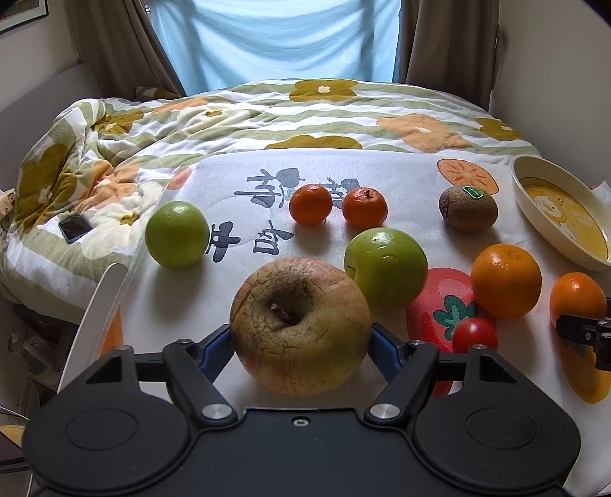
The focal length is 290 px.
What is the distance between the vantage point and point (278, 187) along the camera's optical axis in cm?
28.6

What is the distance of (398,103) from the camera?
89.8 cm

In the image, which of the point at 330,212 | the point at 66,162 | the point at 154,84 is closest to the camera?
the point at 330,212

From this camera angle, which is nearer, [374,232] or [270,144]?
[374,232]

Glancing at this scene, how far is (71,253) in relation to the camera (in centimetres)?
49.9

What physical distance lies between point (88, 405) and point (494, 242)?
30.3 cm

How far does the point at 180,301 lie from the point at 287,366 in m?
0.12

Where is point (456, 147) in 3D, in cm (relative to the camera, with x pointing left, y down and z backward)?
(-46.7, -35.4, -71.1)

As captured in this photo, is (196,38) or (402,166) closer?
(402,166)

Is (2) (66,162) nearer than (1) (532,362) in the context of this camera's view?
No

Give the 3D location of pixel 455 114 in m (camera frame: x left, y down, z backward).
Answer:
(-0.596, -0.582, -0.870)

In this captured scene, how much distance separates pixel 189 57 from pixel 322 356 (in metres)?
1.70

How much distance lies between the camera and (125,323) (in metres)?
0.19

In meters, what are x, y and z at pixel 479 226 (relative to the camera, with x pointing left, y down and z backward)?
(-0.161, -0.035, -0.218)

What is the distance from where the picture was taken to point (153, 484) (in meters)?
0.04

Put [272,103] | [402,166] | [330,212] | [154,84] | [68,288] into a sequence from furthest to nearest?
[154,84] → [272,103] → [68,288] → [402,166] → [330,212]

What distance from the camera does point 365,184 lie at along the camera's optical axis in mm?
285

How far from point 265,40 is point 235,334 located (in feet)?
5.18

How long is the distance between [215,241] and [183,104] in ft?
3.33

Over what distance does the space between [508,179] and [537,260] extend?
0.15m

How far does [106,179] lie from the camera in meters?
0.70

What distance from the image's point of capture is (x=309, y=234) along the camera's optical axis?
24.1 cm

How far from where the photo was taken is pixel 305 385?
0.385 ft
